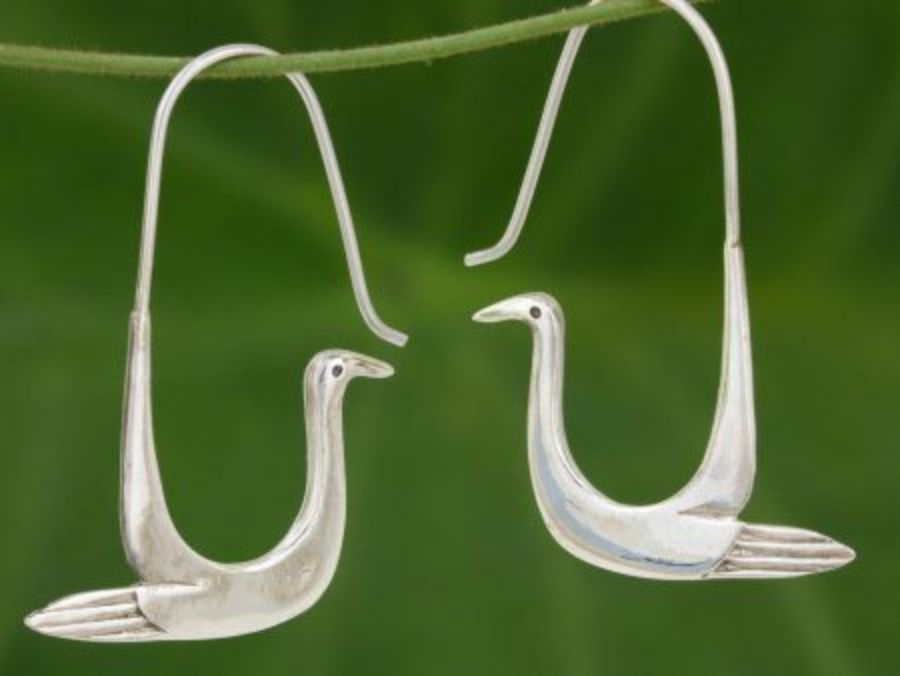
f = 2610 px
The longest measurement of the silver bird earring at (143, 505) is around 4.0 centimetres.
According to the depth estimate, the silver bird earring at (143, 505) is 17.9 centimetres from the camera.
